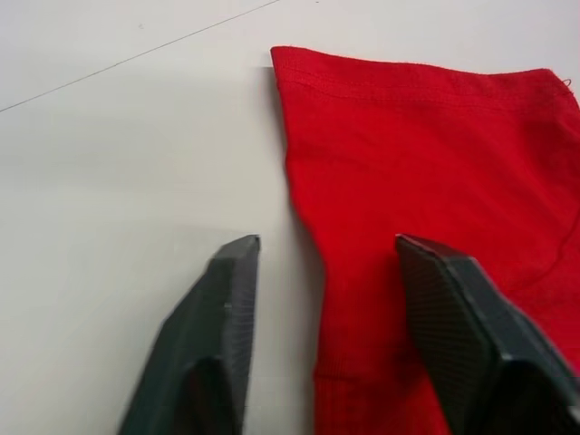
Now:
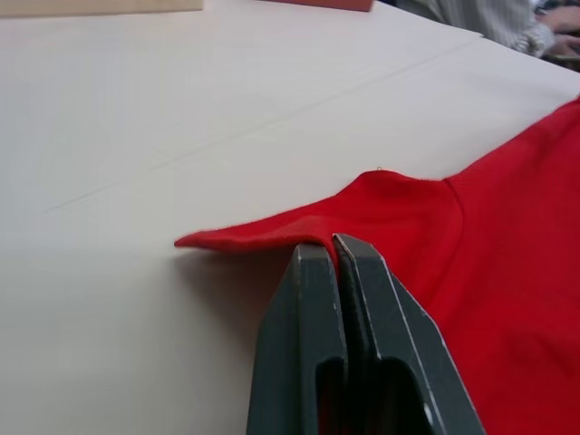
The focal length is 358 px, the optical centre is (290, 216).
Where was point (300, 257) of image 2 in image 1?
on the gripper
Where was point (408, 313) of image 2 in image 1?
on the gripper
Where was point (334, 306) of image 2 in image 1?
on the gripper
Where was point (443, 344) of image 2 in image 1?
on the gripper
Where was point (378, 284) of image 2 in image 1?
on the gripper
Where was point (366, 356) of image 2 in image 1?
on the gripper
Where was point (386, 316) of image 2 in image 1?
on the gripper
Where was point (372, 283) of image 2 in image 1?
on the gripper
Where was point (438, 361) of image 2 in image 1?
on the gripper
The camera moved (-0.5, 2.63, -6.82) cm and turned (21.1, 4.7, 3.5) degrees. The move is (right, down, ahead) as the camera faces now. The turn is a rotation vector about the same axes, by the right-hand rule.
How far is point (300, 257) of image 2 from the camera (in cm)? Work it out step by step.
Same point in image 1: it moves with the camera, so can't triangulate
Depth by eye: about 7.3 cm
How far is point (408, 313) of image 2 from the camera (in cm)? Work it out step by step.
Same point in image 1: it moves with the camera, so can't triangulate
Depth by eye: about 6.3 cm
